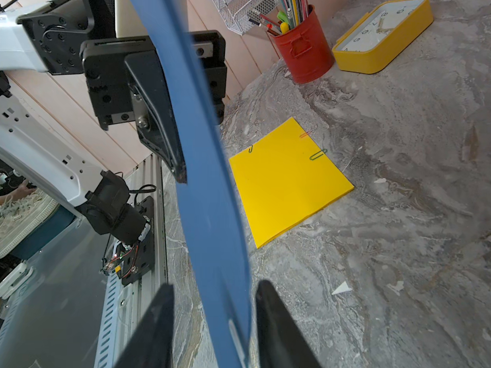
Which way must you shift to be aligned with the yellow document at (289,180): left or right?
right
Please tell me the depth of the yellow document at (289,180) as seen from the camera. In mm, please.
423 millimetres
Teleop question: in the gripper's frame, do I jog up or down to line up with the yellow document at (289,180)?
down
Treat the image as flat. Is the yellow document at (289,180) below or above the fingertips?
above
